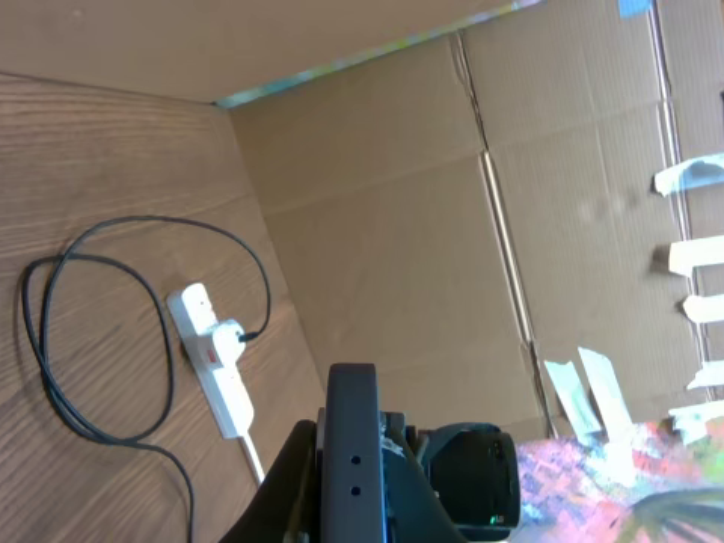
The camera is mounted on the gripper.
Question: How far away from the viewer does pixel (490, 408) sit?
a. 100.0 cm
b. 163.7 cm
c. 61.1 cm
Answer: a.

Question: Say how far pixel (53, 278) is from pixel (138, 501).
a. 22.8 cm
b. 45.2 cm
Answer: a.

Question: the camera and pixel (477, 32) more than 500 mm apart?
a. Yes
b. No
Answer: a.

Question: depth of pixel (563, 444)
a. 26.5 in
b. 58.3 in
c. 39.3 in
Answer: c.

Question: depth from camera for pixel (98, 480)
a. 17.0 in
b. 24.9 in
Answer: a.

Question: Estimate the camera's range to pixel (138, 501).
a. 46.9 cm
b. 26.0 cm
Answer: a.

